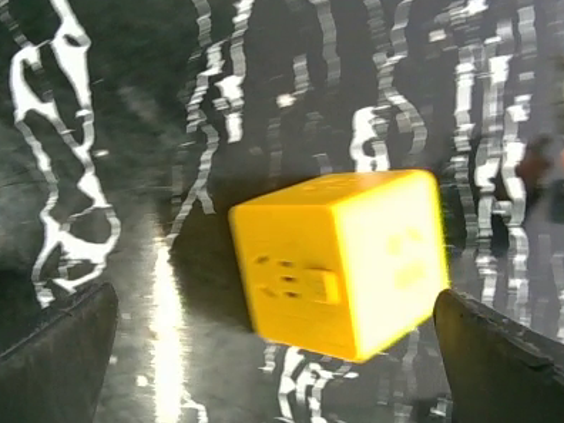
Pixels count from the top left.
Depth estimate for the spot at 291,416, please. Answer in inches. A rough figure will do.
10 inches
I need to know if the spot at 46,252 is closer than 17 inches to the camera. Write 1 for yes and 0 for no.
1
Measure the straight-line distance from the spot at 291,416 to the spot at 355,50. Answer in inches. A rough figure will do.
7 inches
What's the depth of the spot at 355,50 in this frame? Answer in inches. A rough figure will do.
11 inches
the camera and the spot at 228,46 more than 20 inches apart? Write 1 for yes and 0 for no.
0
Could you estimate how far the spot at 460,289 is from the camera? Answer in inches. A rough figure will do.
14 inches
